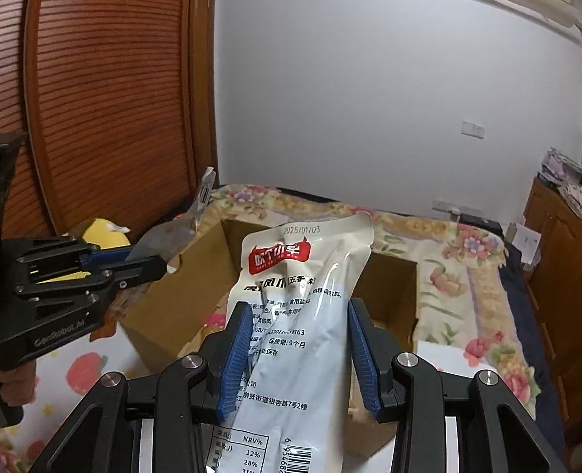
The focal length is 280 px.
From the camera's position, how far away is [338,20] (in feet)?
4.698

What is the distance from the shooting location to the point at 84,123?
635 millimetres

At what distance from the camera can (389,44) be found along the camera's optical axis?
141.3 centimetres

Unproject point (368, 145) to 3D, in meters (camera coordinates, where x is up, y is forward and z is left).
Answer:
(0.642, 1.833, -0.544)

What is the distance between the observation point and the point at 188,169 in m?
1.206

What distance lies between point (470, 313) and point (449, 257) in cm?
31.4

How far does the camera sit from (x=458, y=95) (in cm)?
141.5

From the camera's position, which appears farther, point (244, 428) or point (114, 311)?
point (114, 311)

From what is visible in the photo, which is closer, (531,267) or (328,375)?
(328,375)

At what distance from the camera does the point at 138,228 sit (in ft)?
3.198

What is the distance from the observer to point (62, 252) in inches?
6.14

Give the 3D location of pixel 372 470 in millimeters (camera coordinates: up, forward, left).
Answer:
(-259, 217, -89)

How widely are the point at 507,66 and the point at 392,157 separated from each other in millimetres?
1118

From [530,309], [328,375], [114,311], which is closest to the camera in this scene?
[328,375]

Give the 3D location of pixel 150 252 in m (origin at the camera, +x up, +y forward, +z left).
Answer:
(-0.011, 0.183, 0.102)

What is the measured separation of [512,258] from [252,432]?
1318 mm

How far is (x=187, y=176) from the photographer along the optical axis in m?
1.214

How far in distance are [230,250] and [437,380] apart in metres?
0.419

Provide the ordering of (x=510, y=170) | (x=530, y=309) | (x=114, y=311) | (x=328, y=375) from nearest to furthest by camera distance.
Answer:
(x=328, y=375) < (x=114, y=311) < (x=530, y=309) < (x=510, y=170)

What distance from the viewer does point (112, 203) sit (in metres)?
0.829

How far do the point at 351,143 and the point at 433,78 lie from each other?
756mm

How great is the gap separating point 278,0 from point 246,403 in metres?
2.224

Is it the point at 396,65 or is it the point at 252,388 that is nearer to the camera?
the point at 252,388
